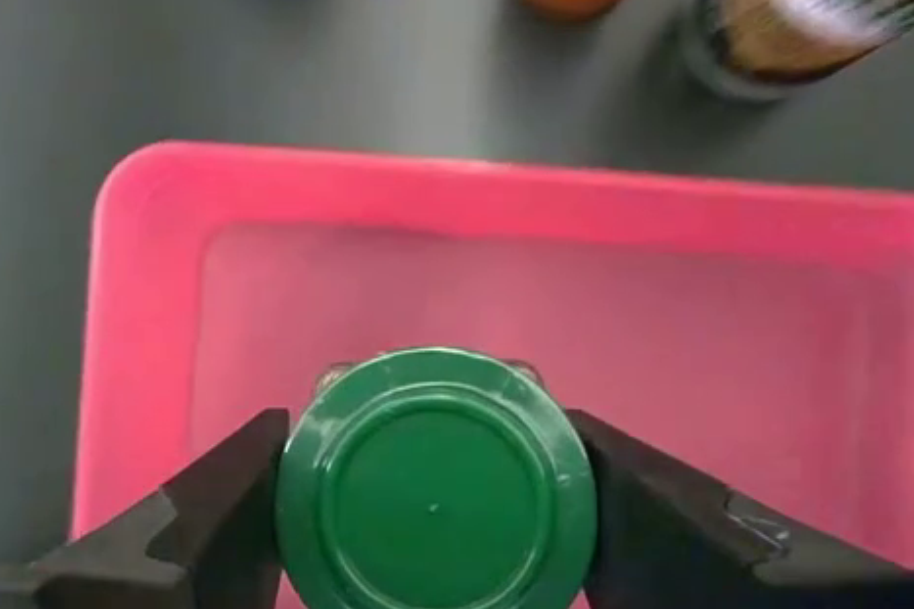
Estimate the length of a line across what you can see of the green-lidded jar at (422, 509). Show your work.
Real span ≈ 4.2 cm
Endpoints: (276, 509), (595, 509)
Apparent span = 595 - 276 = 319 px
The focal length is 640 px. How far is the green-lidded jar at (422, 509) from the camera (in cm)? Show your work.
Distance from the camera = focal length × real span / apparent span = 640 × 4.2 / 319 = 8.4 cm
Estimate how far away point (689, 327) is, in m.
0.23
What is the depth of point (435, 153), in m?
0.23
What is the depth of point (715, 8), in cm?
20.1
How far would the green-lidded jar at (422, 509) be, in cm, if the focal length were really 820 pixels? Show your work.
Distance from the camera = focal length × real span / apparent span = 820 × 4.2 / 319 = 10.8 cm
